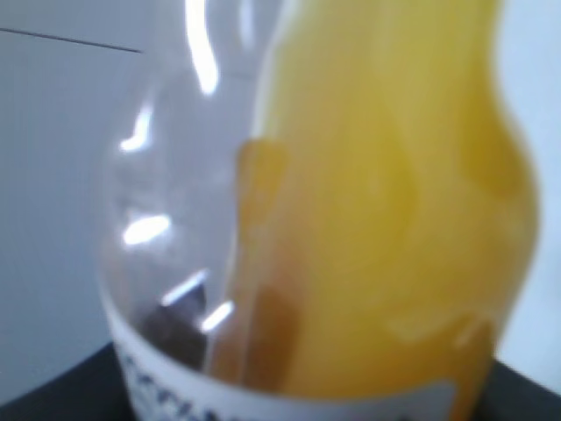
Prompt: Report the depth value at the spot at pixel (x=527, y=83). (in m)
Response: 0.185 m

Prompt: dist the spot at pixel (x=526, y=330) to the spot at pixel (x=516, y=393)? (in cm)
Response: 12.4 cm

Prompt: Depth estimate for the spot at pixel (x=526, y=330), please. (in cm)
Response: 17.4 cm

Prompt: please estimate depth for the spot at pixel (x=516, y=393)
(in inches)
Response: 2.7 in

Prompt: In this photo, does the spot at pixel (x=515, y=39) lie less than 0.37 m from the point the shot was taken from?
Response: Yes

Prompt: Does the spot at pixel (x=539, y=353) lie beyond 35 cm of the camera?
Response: No

